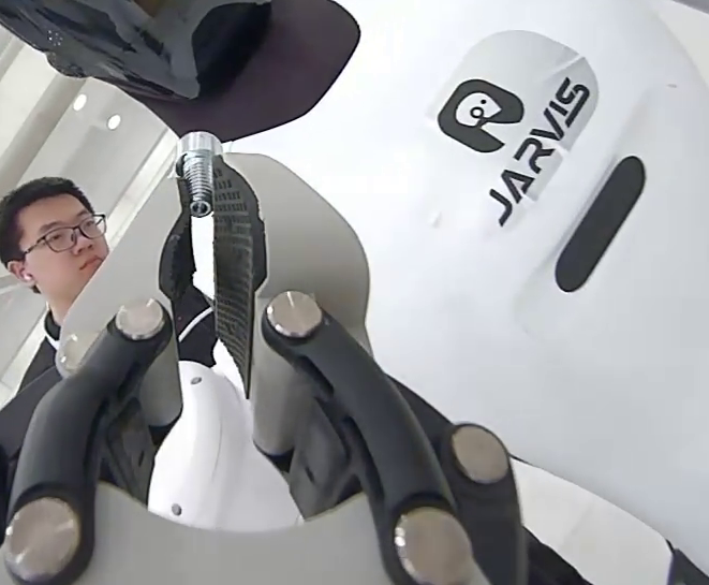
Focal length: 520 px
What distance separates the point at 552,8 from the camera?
24.0 centimetres

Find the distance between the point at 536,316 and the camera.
25.5 centimetres

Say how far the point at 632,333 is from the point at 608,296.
2.4 centimetres

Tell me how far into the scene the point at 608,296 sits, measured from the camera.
26.6 centimetres

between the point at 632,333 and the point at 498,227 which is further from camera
the point at 632,333

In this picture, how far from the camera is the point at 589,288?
26.2 centimetres

